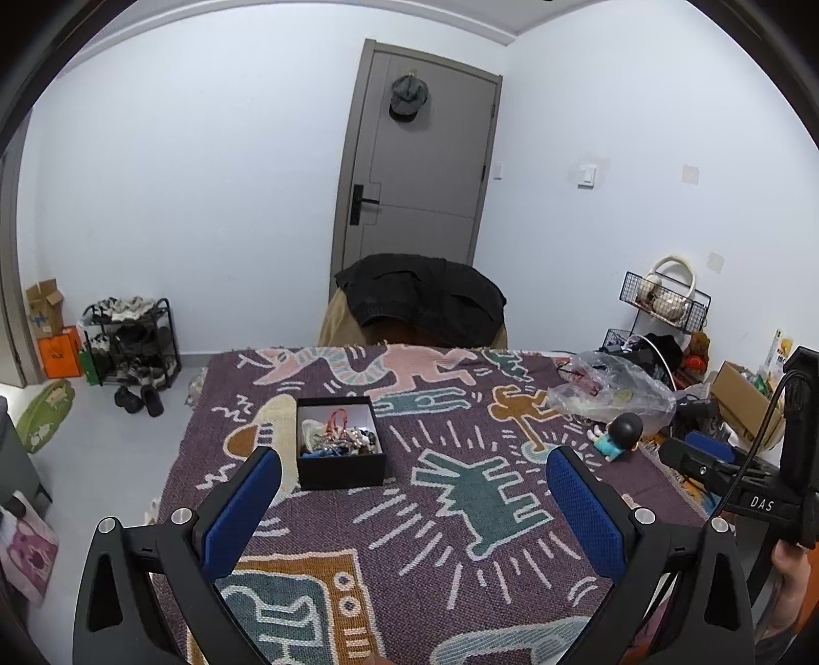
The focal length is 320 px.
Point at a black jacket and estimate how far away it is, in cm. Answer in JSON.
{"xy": [439, 296], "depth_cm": 86.1}
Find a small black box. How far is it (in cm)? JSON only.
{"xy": [348, 472], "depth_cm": 34.4}
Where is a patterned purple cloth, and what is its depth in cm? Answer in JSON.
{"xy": [448, 564], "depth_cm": 28.1}
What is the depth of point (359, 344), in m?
0.796
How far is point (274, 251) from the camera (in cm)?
157.5
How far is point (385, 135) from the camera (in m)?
1.424
